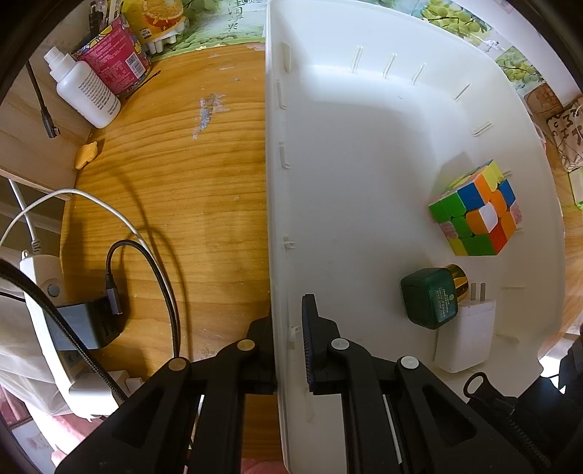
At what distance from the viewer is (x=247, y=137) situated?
0.340 m

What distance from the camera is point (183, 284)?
316mm

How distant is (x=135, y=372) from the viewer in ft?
0.961

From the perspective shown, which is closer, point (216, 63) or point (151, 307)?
point (151, 307)

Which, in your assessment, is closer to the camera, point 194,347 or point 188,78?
point 194,347

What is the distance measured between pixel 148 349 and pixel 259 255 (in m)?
0.266

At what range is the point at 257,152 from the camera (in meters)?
0.338

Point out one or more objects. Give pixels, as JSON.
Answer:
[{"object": "puzzle cube", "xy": [476, 212]}, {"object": "green jar", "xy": [430, 297]}, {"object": "white charger", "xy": [465, 339]}]

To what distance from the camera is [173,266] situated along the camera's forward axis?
0.317 m

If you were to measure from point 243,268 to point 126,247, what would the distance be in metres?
0.222

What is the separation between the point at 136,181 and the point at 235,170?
197 mm

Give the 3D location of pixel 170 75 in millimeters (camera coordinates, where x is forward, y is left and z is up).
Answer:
(349, 282, 391)

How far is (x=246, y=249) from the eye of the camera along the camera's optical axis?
325 millimetres

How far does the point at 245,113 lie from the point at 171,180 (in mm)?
176

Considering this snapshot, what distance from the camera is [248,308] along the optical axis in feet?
1.043

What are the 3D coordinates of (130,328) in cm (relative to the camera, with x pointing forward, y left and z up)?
(30.2, 28.9, -15.3)

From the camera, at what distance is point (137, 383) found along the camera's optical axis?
272 mm
